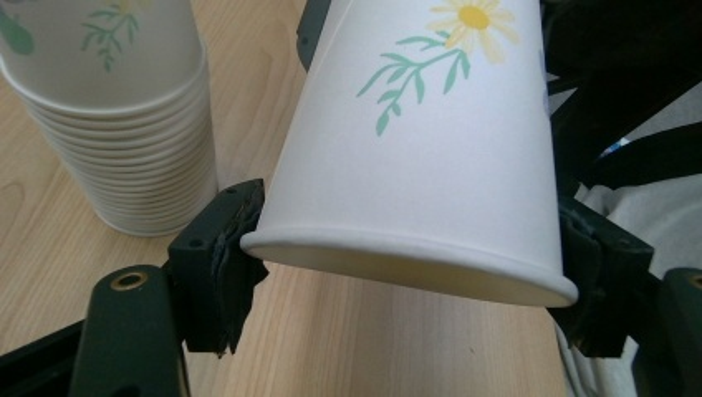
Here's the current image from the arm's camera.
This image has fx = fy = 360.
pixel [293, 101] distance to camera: 297 millimeters
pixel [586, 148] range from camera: 414 millimeters
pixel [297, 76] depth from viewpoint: 314 millimeters
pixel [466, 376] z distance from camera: 211 millimeters
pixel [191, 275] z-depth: 69 millimeters
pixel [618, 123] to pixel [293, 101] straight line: 355 millimeters
